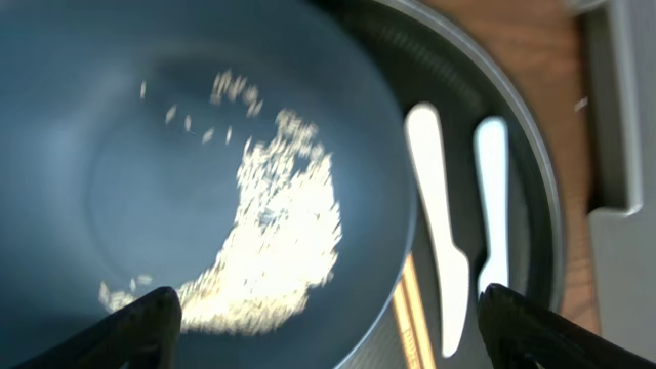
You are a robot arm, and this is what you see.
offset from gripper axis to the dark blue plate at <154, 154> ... 4 inches to the left, 0 inches up
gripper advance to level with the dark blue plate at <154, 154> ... 4 inches
